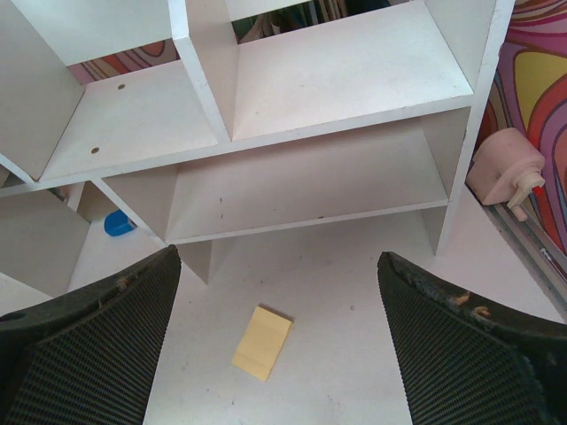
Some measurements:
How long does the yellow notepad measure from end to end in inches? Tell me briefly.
I make the yellow notepad about 3 in.
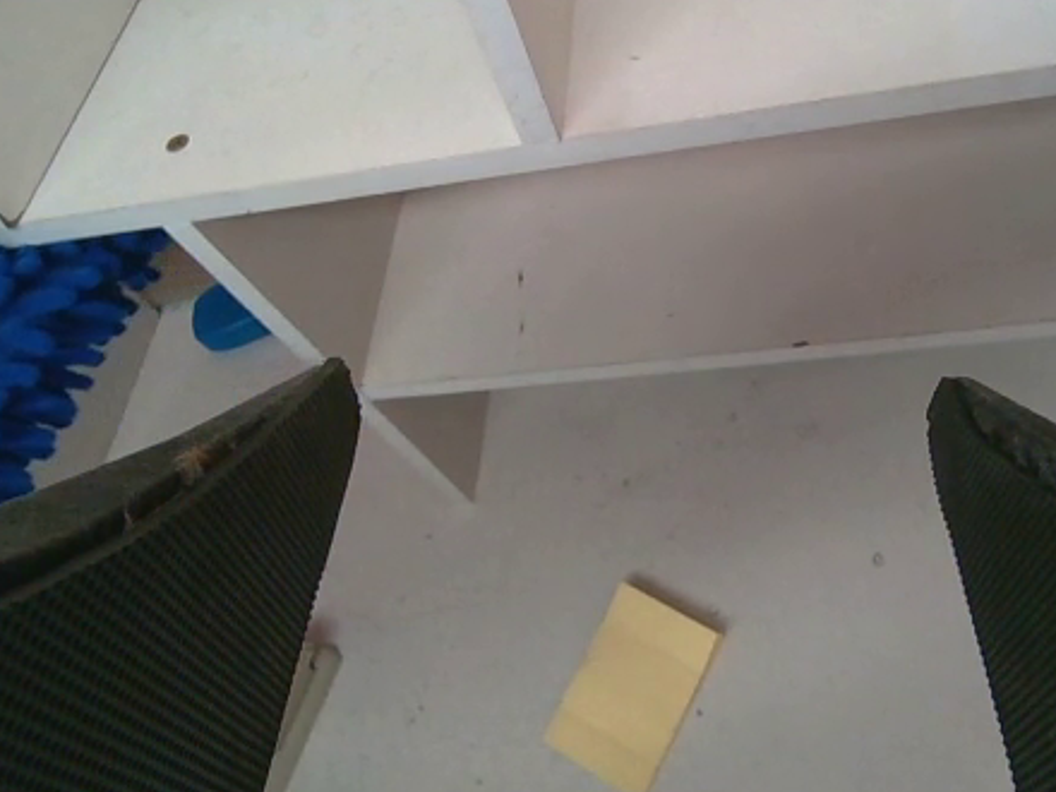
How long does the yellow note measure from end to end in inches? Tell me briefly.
I make the yellow note about 3 in.
